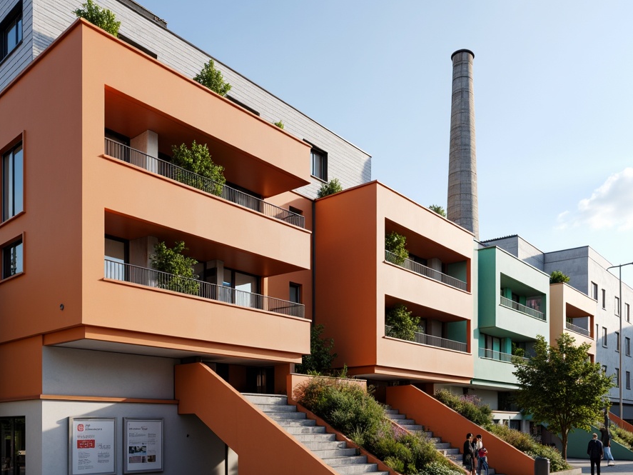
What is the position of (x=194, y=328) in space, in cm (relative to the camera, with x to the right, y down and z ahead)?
(-349, 259, 1974)

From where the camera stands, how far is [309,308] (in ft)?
93.6

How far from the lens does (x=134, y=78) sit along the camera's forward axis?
19.4 m

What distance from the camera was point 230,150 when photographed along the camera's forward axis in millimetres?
22753

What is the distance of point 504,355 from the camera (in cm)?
3809

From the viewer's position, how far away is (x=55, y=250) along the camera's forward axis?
1830 cm

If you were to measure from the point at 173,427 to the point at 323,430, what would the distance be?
457 cm

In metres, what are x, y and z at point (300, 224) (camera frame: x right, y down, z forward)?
(-0.65, -0.51, 27.36)

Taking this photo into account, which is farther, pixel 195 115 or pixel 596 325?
pixel 596 325

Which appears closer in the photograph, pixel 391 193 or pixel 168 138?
pixel 168 138

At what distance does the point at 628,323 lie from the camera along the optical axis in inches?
2541

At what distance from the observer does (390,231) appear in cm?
2945

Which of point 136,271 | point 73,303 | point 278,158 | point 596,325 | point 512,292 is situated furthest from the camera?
point 596,325

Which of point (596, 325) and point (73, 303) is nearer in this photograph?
point (73, 303)

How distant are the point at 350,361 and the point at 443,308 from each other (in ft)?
21.4

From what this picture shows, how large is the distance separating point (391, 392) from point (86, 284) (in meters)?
14.5

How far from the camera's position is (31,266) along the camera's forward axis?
19.3 metres

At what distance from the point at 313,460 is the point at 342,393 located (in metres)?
6.18

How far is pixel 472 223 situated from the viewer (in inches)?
1711

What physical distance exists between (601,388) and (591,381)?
0.45m

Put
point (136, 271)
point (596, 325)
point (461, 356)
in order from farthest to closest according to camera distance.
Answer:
point (596, 325) → point (461, 356) → point (136, 271)

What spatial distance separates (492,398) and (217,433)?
897 inches

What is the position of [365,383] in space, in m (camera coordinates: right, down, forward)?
(1.76, 5.24, 24.71)
